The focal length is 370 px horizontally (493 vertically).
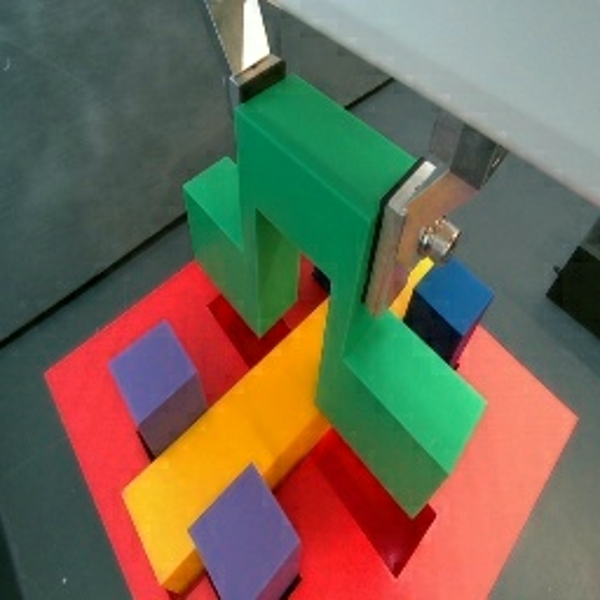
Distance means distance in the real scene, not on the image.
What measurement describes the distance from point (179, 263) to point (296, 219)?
233 millimetres

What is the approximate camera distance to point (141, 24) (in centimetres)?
33.2

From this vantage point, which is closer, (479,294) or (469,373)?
(479,294)

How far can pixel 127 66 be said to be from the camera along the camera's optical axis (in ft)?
1.075

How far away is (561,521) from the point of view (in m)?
0.238

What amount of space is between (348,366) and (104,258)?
0.876 feet

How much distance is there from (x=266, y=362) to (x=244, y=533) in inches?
2.96

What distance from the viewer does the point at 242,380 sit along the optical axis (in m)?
0.191

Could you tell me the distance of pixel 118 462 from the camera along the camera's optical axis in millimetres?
199

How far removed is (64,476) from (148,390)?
0.143 metres

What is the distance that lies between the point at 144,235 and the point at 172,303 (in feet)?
0.389

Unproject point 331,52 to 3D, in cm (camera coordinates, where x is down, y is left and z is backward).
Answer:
(-22.5, -4.6, -43.7)

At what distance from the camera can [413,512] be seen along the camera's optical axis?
156mm

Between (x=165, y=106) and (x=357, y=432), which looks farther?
(x=165, y=106)

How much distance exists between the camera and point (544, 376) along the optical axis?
289mm

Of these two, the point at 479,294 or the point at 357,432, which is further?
the point at 479,294

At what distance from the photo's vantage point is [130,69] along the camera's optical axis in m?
0.329

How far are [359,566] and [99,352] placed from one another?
0.589 feet

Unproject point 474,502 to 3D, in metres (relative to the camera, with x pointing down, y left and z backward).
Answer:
(0.079, -0.096, -0.192)

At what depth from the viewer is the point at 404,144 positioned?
0.431 metres

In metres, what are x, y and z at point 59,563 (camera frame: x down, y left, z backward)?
(0.121, 0.144, -0.224)

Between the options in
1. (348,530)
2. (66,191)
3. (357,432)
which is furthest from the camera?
(66,191)

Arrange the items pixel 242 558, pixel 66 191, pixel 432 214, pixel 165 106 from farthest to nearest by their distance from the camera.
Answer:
1. pixel 165 106
2. pixel 66 191
3. pixel 242 558
4. pixel 432 214
